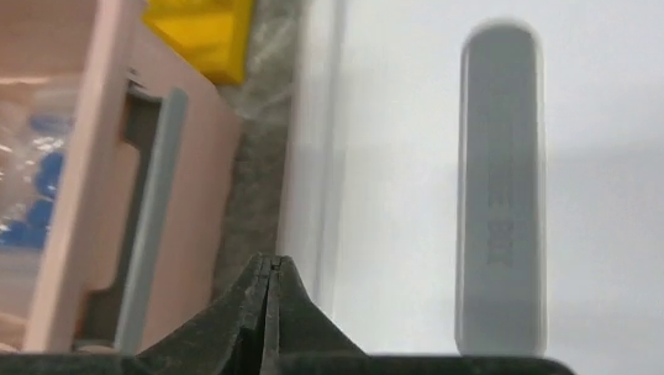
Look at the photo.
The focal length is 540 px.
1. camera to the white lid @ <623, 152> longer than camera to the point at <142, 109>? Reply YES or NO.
YES.
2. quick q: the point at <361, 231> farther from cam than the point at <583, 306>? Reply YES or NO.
YES.
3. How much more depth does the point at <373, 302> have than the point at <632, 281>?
4.1 cm.
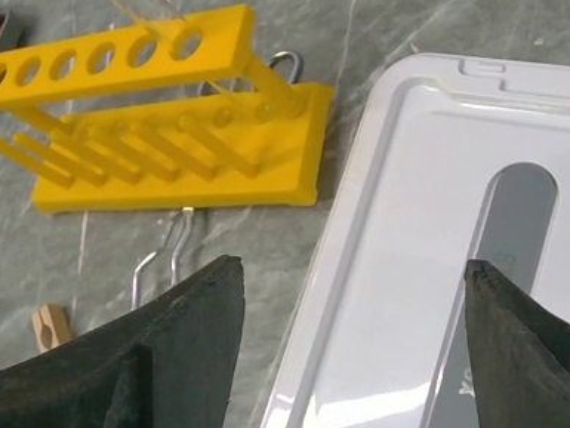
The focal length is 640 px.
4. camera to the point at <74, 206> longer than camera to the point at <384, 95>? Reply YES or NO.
YES.
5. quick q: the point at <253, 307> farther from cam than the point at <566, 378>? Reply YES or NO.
YES.
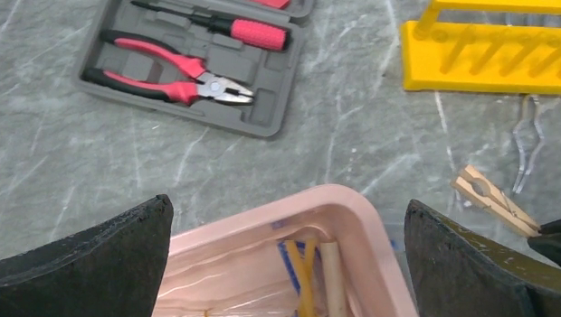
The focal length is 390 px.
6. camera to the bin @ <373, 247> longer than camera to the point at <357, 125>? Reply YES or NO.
NO.
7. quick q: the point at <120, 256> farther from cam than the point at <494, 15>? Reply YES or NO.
NO.
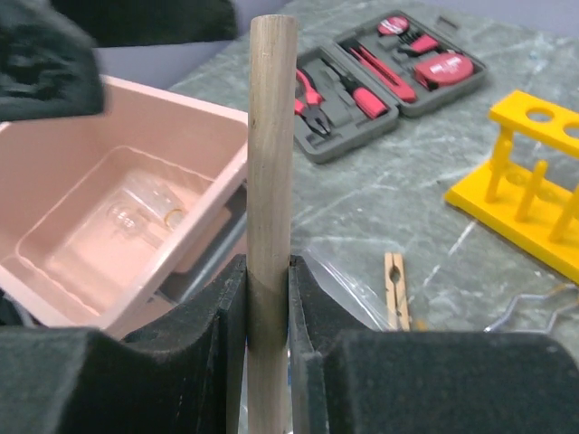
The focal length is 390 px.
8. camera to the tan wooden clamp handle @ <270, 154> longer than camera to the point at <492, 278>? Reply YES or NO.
NO.
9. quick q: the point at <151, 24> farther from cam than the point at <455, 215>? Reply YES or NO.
NO.
